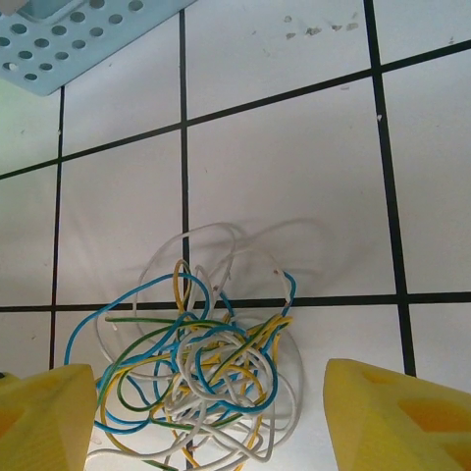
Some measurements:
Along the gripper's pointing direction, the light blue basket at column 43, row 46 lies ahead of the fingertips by 7.5 in.
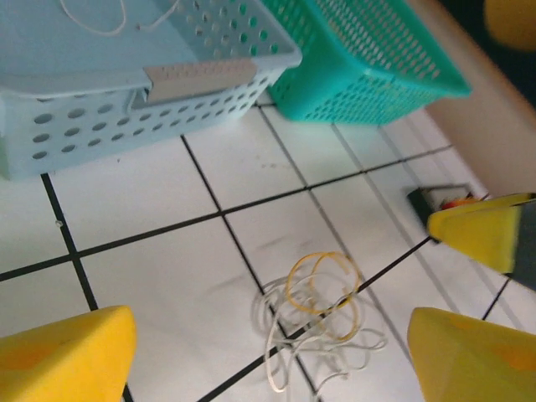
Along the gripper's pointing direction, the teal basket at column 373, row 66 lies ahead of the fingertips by 8.3 in.
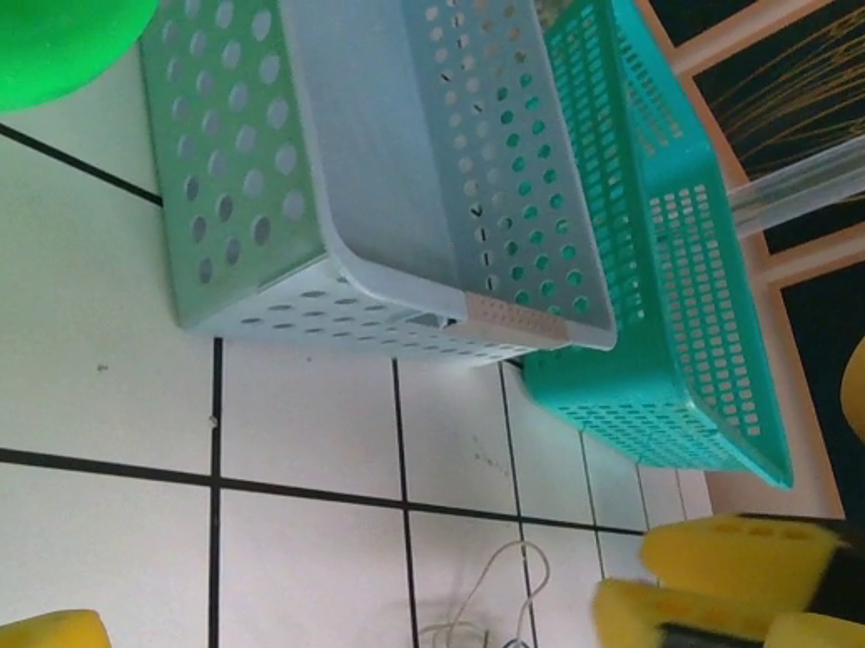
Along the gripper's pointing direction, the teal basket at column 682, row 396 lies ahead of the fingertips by 9.0 in.
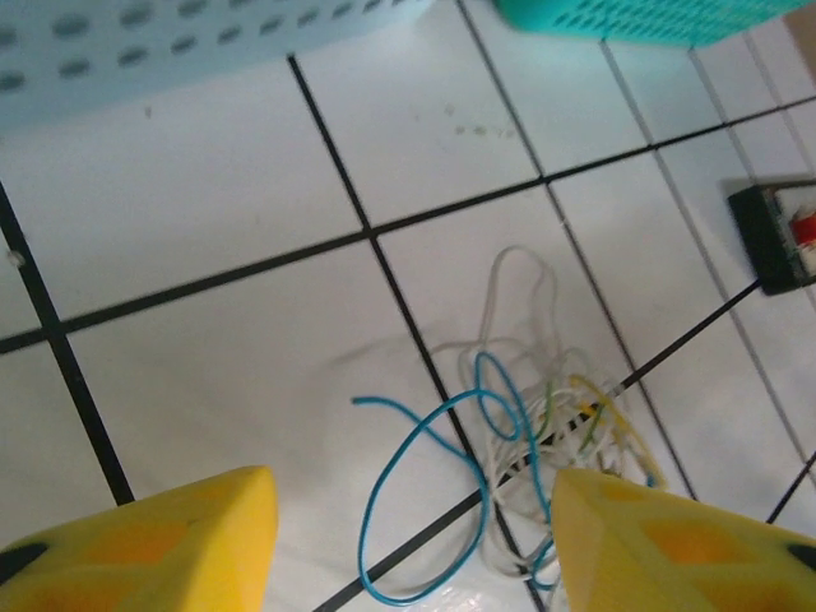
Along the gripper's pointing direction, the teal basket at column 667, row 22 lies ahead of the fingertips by 9.9 in.
